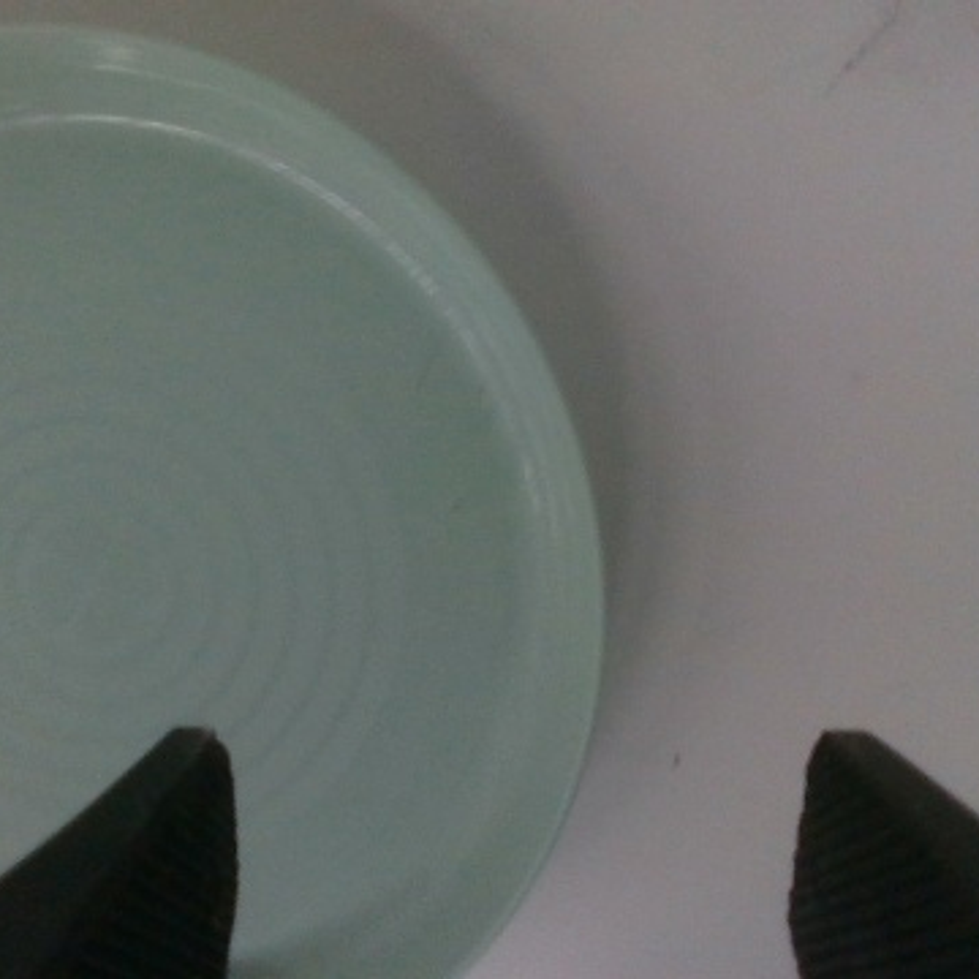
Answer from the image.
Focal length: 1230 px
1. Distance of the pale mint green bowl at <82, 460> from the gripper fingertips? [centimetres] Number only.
12.5
